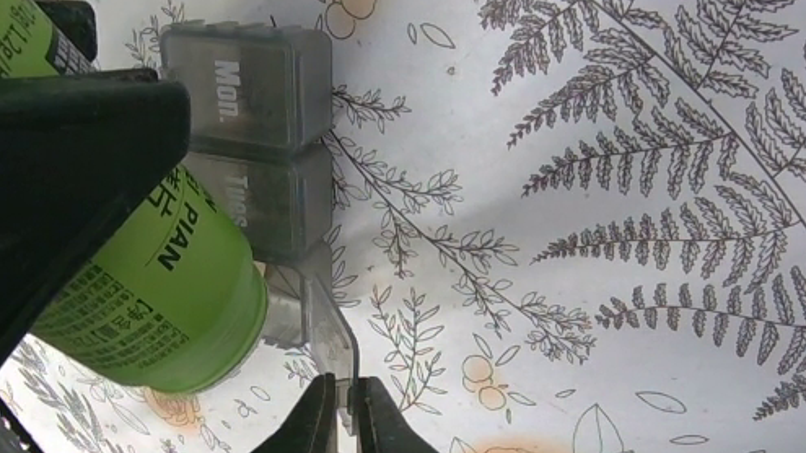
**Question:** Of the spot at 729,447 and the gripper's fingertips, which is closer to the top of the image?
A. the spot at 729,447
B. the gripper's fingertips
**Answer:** B

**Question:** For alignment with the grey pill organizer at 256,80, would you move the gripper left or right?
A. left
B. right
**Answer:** A

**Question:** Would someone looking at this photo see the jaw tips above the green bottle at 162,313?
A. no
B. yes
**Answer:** A

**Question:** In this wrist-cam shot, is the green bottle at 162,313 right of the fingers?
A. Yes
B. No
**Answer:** B

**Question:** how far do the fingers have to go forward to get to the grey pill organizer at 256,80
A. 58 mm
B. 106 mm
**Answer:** A

